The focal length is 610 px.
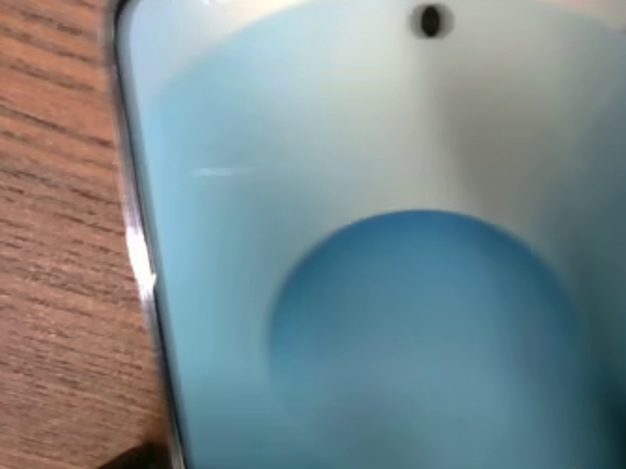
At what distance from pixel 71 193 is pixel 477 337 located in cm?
5.6

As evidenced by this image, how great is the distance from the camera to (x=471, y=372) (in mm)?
78

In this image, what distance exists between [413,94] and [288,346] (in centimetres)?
3.7

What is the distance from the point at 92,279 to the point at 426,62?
0.054 meters

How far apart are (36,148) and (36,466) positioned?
53 mm

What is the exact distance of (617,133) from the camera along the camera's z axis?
6.6 cm

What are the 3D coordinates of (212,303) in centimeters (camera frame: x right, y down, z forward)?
(-1.3, 0.9, 8.2)

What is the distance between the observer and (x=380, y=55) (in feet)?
0.225

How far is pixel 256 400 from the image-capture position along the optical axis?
85 millimetres

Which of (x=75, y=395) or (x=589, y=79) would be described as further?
(x=75, y=395)

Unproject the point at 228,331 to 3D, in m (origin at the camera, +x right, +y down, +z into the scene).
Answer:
(-0.011, 0.013, 0.083)

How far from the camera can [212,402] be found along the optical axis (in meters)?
0.087

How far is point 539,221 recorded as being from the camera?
0.232ft

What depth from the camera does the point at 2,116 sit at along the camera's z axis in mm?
83

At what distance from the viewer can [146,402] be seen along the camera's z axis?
0.095 m

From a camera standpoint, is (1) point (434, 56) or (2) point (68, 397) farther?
(2) point (68, 397)

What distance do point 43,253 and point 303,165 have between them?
4.0cm

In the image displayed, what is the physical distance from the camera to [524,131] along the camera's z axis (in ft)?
0.223

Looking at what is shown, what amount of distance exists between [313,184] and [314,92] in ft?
0.035

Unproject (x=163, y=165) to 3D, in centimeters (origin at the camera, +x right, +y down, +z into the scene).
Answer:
(-1.8, -0.8, 7.8)

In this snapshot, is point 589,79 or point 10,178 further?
point 10,178
